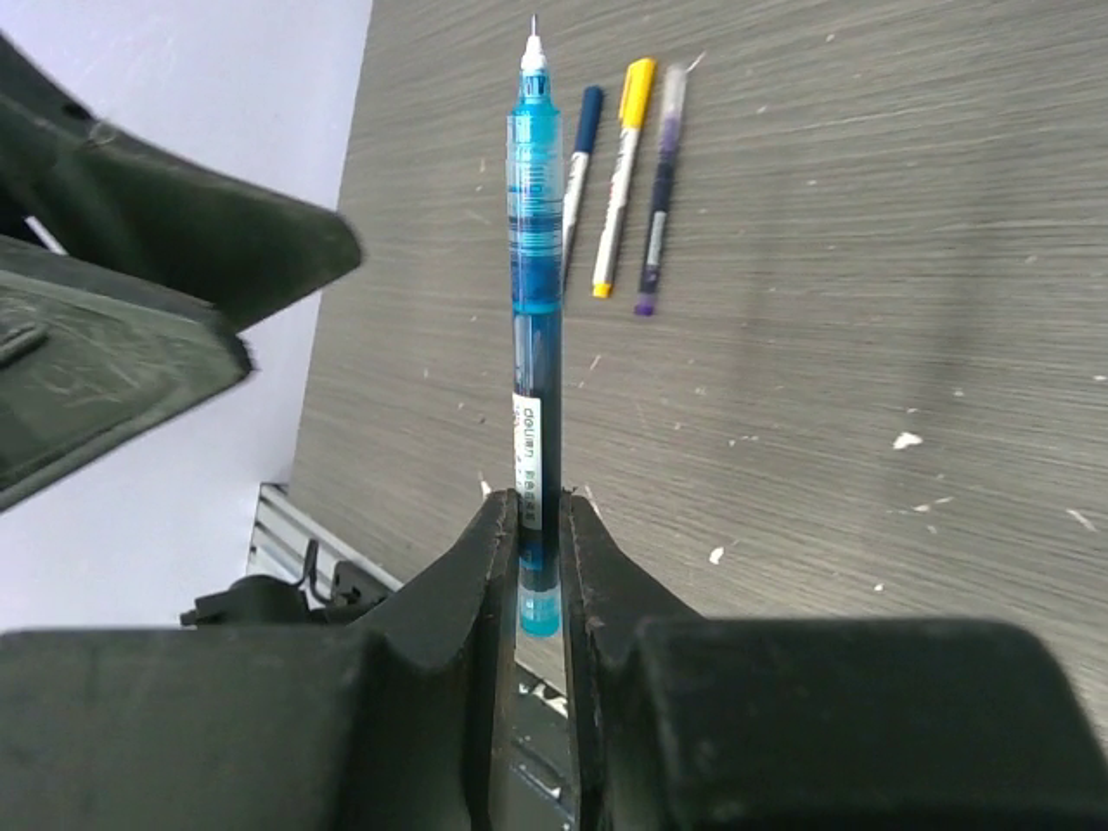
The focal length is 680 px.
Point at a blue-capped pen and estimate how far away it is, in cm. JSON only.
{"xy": [594, 96], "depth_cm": 42.4}
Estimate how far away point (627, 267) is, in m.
0.403
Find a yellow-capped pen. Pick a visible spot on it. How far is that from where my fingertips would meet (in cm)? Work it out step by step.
Where the fingertips would meet: at (534, 505), depth ≈ 14.9 cm
Yellow-capped pen: at (641, 73), depth ≈ 39.4 cm
Forward = object depth - fingertip depth = 39.4 - 14.9 = 24.5 cm
Right of the fingertips ≈ 5.9 cm
Down from the fingertips ≈ -22.2 cm
Distance = √(forward² + right² + down²) = √(24.5² + 5.9² + (-22.2)²) = 33.6 cm
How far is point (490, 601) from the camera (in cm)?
8.8
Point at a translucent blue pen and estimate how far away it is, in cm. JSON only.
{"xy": [537, 177], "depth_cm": 11.4}
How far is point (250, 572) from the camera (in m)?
0.762
